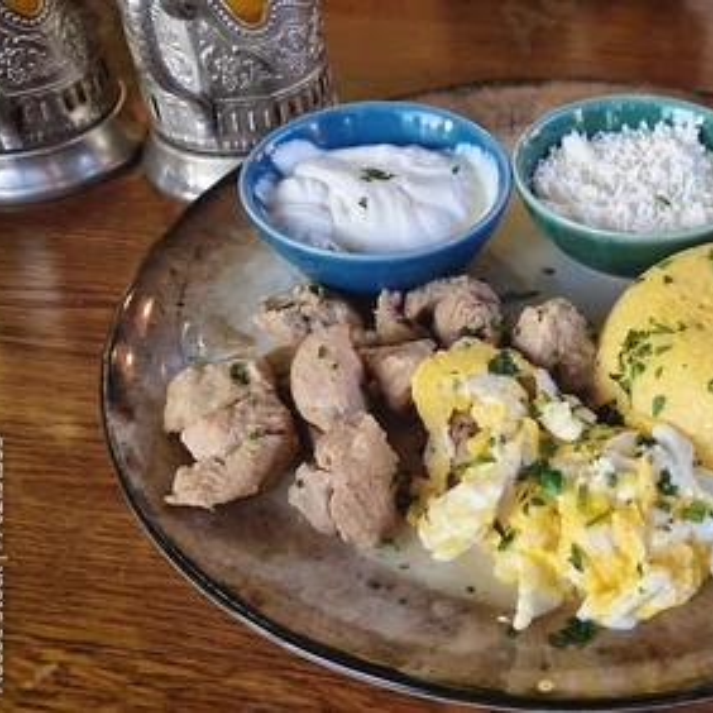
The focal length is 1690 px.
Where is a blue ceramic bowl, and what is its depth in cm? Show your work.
Location: (360, 135)
Endpoints: (238, 193), (509, 190)
Apparent size = sqrt((509 - 238)^2 + (193 - 190)^2) = 271 px
Actual size: about 9.9 cm
Distance = focal length * actual size / apparent size = 1690 * 9.9 / 271 = 61.7 cm
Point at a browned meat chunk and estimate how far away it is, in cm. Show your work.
Location: (228, 431)
Endpoints: (221, 504), (236, 360)
Apparent size = sqrt((236 - 221)^2 + (504 - 360)^2) = 145 px
Actual size: about 4.5 cm
Distance = focal length * actual size / apparent size = 1690 * 4.5 / 145 = 52.4 cm
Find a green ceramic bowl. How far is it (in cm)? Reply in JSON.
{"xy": [613, 120], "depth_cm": 64.0}
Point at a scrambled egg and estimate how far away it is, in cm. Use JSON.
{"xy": [577, 501], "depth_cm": 49.8}
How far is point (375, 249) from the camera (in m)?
0.585
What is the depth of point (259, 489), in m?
0.527
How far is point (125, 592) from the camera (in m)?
0.517
